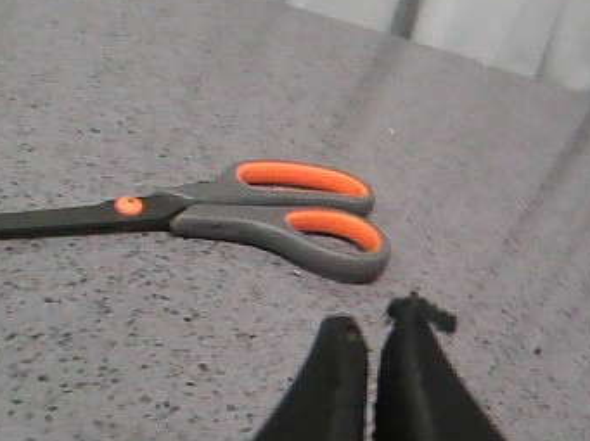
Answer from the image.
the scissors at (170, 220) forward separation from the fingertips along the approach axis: 20.1 cm
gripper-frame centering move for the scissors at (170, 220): 7.7 cm to the left, then 7.5 cm down
